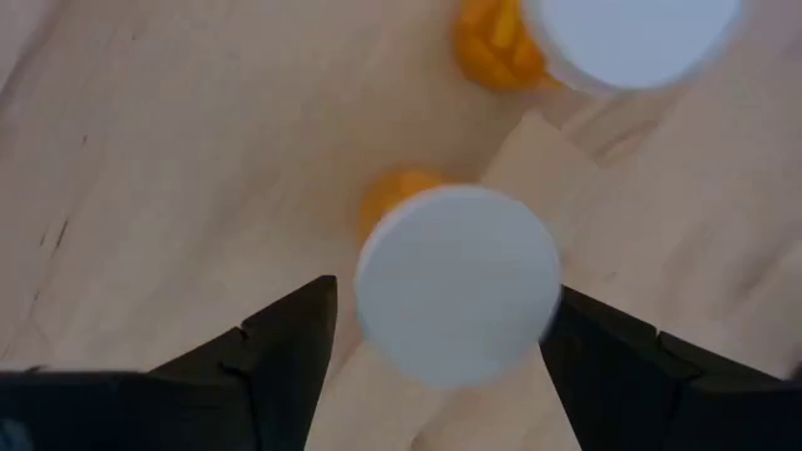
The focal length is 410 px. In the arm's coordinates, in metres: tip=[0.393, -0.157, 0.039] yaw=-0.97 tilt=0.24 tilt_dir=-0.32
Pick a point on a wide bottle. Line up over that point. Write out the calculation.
Wide bottle: at (458, 282)
Where the gripper would land: (441, 300)
Offset right in the picture ≈ -0.004 m
Offset up in the picture ≈ 0.015 m
Picture right, in the arm's axes = (cos(yaw), sin(yaw)) = (cos(-0.97), sin(-0.97)) = (0.565, -0.825)
Picture up, in the arm's axes = (-sin(yaw), cos(yaw)) = (0.825, 0.565)
Move = offset right × picture right + offset up × picture up = -0.004 × (0.565, -0.825) + 0.015 × (0.825, 0.565) = (0.010, 0.012) m
Target = tip + move = (0.393, -0.157) + (0.010, 0.012) = (0.403, -0.145) m
Distance to move = √(0.010² + 0.012²) = 0.016 m
Lined up before moving (within 0.02 m)? 0.016 < 0.02, so yes
